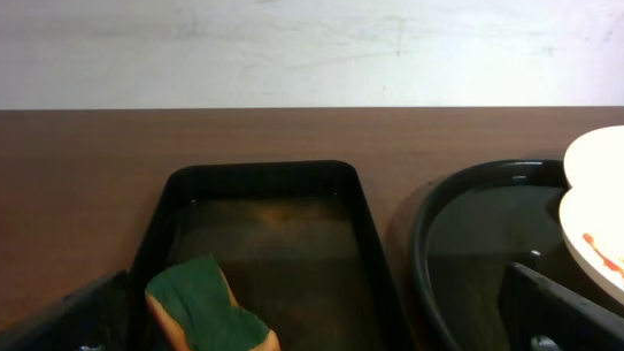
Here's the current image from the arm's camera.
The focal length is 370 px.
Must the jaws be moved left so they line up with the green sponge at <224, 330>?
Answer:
yes
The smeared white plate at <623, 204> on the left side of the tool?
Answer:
no
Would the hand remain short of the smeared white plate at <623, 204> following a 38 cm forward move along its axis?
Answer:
no
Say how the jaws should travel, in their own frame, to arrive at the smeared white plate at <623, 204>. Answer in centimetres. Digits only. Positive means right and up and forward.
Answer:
30.1, -13.2, 23.6
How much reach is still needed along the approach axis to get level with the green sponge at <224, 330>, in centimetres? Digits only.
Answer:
9.2
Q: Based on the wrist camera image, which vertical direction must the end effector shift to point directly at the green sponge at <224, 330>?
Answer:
down
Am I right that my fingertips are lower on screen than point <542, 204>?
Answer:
yes
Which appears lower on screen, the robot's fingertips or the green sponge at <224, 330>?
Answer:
the green sponge at <224, 330>
